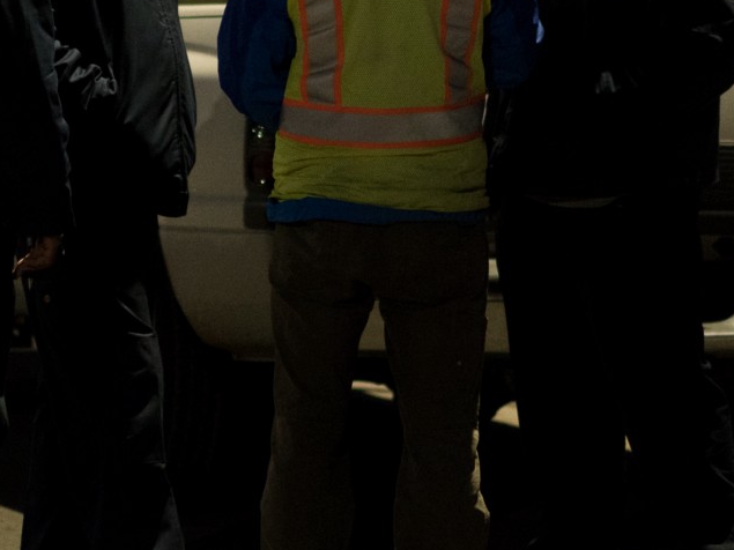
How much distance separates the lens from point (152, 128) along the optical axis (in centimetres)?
568

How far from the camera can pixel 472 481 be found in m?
5.38

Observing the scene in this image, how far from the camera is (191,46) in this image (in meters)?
7.11

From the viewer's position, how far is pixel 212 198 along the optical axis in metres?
6.86

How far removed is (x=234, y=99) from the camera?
5330 mm

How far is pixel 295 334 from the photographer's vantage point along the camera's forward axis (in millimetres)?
5365

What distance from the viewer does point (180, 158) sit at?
5756 millimetres

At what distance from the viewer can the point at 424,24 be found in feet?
17.2

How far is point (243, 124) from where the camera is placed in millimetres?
6787
